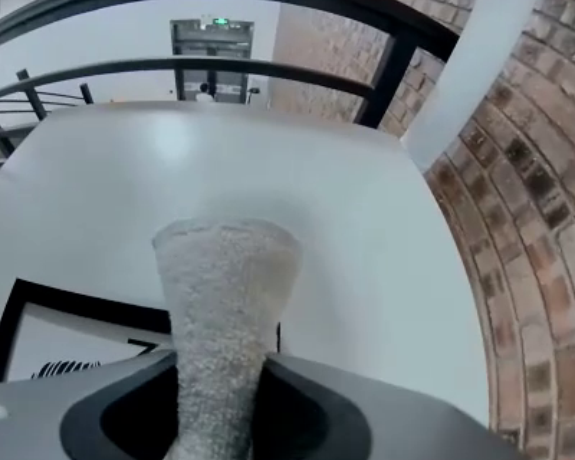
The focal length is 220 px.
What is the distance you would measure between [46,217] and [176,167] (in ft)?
0.47

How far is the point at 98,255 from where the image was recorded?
12.6cm

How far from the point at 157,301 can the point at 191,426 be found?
86mm

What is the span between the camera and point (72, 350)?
0.08 meters

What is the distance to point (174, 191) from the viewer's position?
0.18 metres

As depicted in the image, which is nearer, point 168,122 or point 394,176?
point 168,122

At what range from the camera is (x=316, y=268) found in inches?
7.00

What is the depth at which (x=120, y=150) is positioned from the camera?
0.639 feet

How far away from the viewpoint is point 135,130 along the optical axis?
0.728ft

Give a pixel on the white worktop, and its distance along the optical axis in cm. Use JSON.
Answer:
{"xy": [341, 216], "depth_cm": 21.8}

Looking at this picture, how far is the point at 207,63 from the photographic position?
48.2cm

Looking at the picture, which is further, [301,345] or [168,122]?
[168,122]

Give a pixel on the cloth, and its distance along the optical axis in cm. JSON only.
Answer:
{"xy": [220, 345], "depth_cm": 7.6}

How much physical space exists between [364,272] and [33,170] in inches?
15.16

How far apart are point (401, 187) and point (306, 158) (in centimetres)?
13.1

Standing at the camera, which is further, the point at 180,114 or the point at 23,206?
the point at 180,114

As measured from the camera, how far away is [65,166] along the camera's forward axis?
0.531 ft

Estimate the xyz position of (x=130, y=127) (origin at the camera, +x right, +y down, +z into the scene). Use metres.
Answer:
(-0.197, -0.143, 0.223)

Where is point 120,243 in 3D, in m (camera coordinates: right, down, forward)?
(-0.130, 0.009, 0.137)
